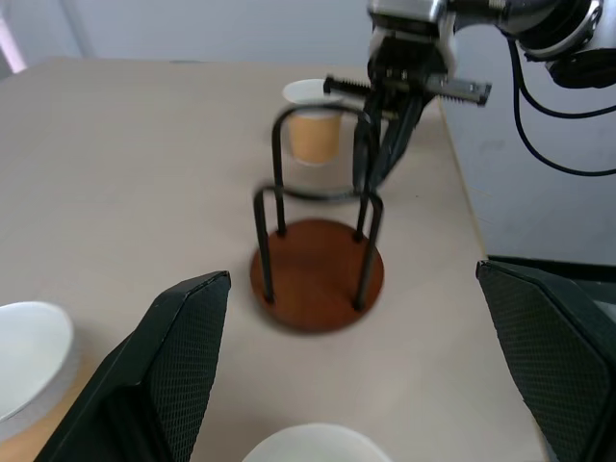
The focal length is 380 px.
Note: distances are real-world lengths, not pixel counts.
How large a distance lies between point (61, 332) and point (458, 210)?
34.8 centimetres

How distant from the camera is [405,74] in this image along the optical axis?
25.9 cm

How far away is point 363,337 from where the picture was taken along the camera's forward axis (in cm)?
28.3

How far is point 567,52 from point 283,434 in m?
0.364

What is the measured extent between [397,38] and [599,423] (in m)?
0.251

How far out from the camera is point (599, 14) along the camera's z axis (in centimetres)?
29.5

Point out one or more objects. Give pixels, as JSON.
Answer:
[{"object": "holder", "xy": [317, 279]}]

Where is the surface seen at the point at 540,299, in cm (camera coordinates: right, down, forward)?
(4.6, 1.3, 7.4)

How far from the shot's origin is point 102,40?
0.846m

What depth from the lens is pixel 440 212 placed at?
0.383 metres

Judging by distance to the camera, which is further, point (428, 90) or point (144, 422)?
point (428, 90)

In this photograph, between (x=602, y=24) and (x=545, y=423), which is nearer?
(x=545, y=423)

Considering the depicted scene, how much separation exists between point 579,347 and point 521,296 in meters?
0.020

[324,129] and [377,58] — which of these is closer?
[377,58]

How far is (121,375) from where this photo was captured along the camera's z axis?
0.197 ft

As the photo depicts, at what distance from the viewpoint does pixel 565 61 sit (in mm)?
324

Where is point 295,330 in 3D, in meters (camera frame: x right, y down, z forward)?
(-0.010, 0.074, 0.285)

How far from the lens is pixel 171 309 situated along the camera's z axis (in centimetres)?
7.3
